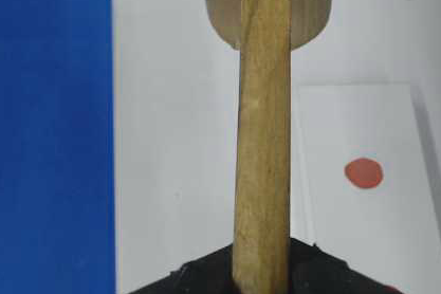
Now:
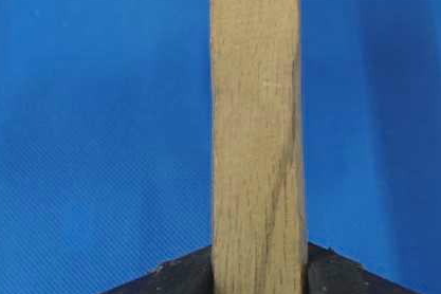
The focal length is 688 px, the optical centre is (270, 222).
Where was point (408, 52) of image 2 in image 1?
[48, 208]
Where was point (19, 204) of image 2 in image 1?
out of view
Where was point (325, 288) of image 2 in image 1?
on the gripper
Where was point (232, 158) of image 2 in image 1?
moved
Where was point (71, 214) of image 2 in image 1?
out of view
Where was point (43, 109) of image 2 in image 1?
out of view
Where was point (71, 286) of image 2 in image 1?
out of view
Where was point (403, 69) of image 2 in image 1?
[42, 223]
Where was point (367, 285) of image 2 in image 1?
on the gripper
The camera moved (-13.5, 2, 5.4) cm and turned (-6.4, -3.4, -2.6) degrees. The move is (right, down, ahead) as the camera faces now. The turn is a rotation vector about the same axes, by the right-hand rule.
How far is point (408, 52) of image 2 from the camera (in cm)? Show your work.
Same point in image 1: (48, 208)
Lens distortion: small
Without the rotation = (48, 208) rotated by (6.4, 3.4, 2.6) degrees = (93, 122)
Disparity in x = 93 - 408 = -315 px
Pixels from centre = 93 - 270 = -177 px
Depth = (focal length * move right - pixels from centre * move ahead) / disparity = (688 * (-13.5) - (-177) * 5.4) / (-315) = (-9288 - (-955.8)) / (-315) = -8332.2 / (-315) = 26.5 cm
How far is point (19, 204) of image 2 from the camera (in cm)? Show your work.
Same point in image 1: out of view, so can't triangulate
Estimated depth: about 24.0 cm
